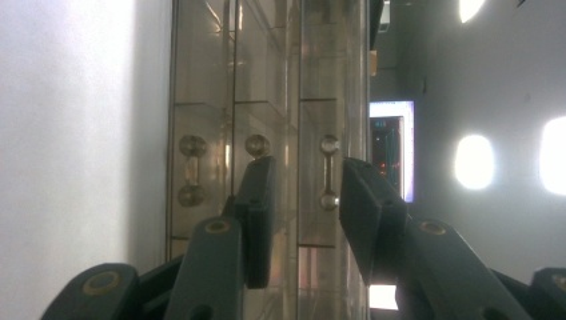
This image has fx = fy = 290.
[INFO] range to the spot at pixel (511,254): 237 cm
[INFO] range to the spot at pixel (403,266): 7 cm
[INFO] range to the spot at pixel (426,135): 359 cm
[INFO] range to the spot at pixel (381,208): 7 cm
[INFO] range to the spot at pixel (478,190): 274 cm
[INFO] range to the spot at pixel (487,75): 270 cm
